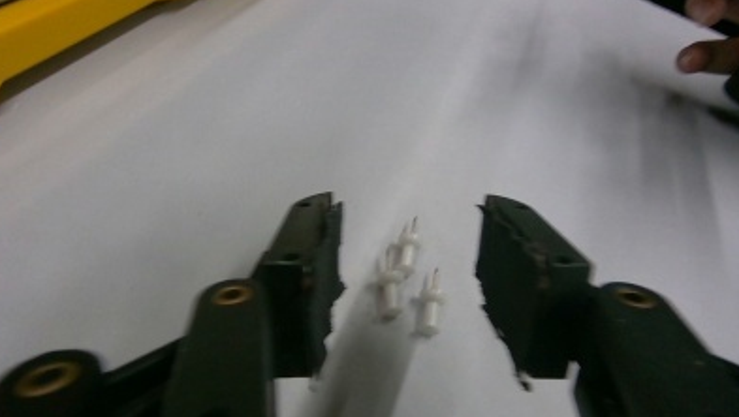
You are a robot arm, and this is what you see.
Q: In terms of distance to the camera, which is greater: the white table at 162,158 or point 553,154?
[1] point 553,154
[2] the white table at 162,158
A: 1
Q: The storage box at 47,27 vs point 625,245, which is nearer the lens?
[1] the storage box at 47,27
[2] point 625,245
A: 1
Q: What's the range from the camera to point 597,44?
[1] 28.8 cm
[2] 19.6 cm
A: 1
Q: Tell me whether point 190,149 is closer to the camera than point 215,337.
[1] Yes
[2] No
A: 2
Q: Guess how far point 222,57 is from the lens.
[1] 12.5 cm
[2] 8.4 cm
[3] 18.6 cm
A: 3
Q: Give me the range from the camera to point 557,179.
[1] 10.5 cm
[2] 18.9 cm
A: 2
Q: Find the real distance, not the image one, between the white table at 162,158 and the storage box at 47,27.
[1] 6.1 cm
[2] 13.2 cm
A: 1
